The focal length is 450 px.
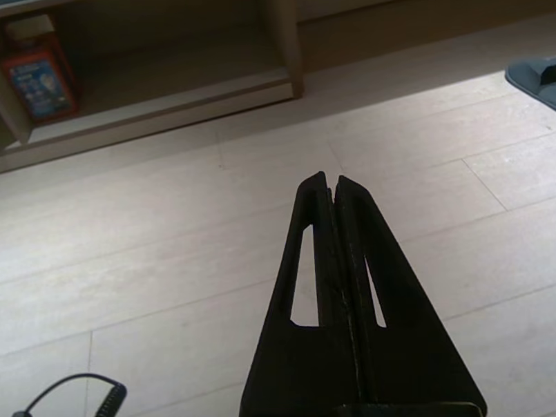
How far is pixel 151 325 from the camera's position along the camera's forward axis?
2.908 feet

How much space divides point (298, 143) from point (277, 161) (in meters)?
0.089

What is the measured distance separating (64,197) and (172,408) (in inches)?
27.51

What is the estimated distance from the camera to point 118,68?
5.040 ft

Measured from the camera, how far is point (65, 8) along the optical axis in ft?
4.944

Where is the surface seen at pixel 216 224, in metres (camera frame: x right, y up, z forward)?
(-0.142, -0.035, 1.059)

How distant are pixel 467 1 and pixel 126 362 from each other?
1.715 meters

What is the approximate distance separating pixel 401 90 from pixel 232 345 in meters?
0.917

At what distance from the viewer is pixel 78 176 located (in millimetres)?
1272

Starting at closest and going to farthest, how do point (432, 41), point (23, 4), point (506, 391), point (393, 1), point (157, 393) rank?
point (506, 391)
point (157, 393)
point (23, 4)
point (432, 41)
point (393, 1)

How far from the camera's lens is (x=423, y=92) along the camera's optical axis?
1.315m

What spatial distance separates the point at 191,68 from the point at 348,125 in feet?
1.871

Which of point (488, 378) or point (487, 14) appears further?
point (487, 14)

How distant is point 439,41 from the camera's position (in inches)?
59.54

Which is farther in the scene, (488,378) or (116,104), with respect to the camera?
(116,104)

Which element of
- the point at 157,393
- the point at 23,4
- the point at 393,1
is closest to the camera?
the point at 157,393

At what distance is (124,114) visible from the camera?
1.326 meters

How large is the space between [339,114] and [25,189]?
0.906 metres

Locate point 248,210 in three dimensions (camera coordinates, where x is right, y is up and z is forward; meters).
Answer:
(-0.067, -0.003, 1.074)

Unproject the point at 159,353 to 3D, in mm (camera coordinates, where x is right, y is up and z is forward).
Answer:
(-218, -268, 842)

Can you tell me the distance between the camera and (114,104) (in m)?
1.378

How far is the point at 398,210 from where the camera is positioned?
3.282ft

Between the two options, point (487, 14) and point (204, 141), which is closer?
point (204, 141)
